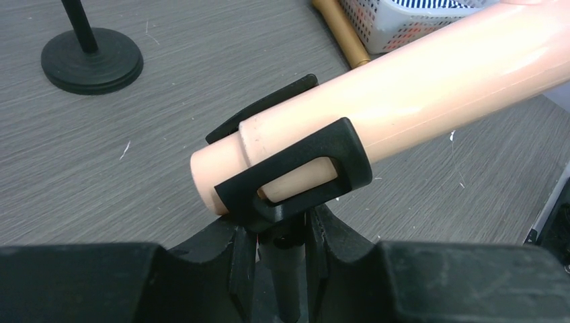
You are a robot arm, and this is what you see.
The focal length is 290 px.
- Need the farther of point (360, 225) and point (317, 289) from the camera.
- Point (360, 225)
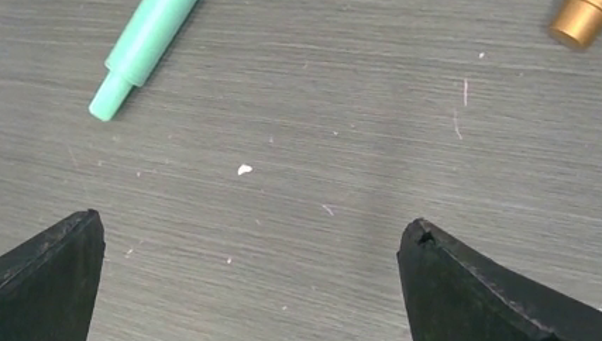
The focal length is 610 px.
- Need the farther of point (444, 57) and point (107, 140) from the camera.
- Point (107, 140)
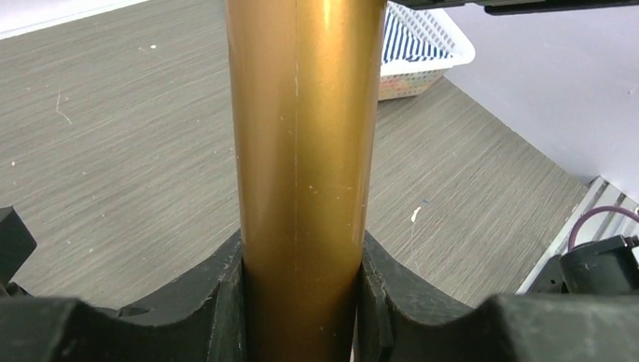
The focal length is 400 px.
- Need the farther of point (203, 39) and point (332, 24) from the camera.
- Point (203, 39)
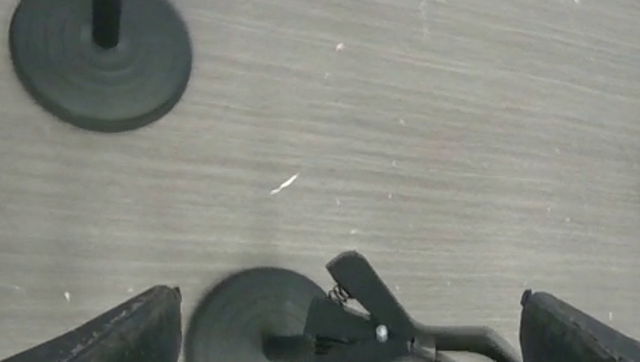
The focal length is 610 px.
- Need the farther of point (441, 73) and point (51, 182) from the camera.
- Point (441, 73)
